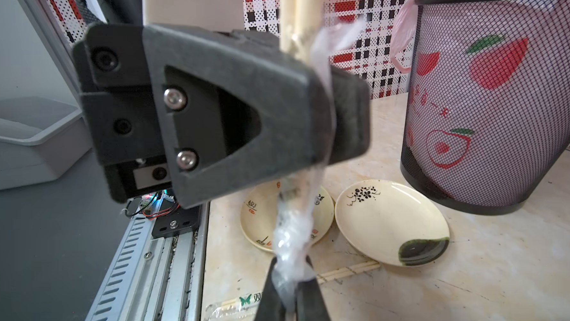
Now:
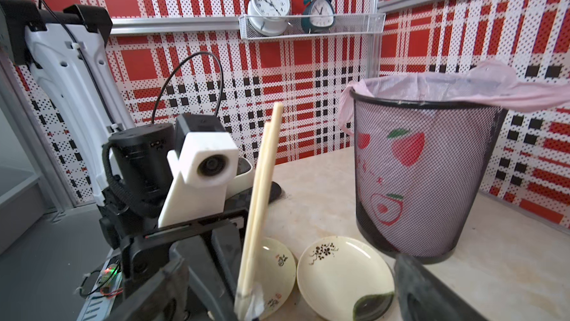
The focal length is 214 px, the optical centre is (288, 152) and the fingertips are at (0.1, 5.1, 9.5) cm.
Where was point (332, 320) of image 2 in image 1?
[376, 259]
